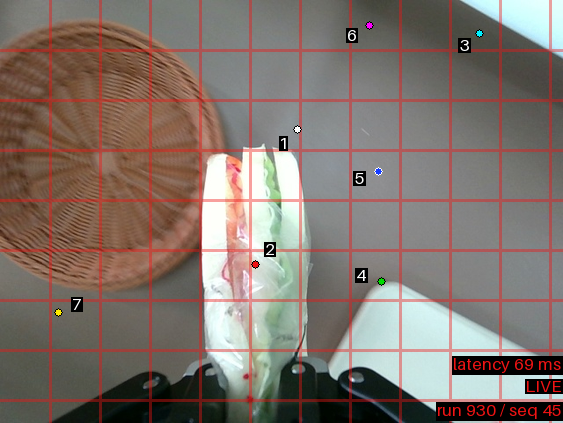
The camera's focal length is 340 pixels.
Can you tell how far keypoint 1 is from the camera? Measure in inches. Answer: approximately 16.7 inches
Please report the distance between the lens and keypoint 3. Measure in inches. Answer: approximately 16.4 inches
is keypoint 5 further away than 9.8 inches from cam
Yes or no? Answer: yes
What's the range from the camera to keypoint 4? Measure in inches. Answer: approximately 17.2 inches
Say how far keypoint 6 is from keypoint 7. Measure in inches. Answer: approximately 21.1 inches
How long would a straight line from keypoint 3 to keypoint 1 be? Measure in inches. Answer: approximately 9.9 inches
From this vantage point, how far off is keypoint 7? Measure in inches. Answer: approximately 17.3 inches
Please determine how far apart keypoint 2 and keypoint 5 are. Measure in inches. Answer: approximately 12.8 inches
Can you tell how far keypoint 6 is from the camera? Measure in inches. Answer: approximately 16.4 inches
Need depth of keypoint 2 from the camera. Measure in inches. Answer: approximately 5.5 inches
